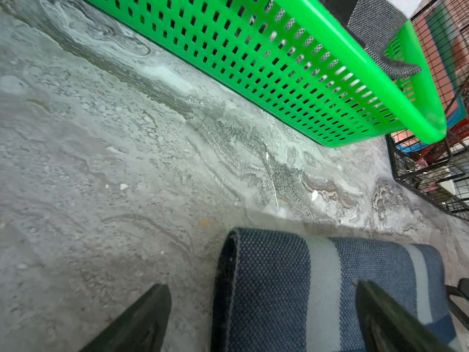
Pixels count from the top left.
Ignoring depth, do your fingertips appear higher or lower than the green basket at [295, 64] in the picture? lower
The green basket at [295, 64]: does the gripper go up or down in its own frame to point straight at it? up
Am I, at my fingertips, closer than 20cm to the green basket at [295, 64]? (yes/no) yes
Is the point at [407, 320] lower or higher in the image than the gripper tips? lower
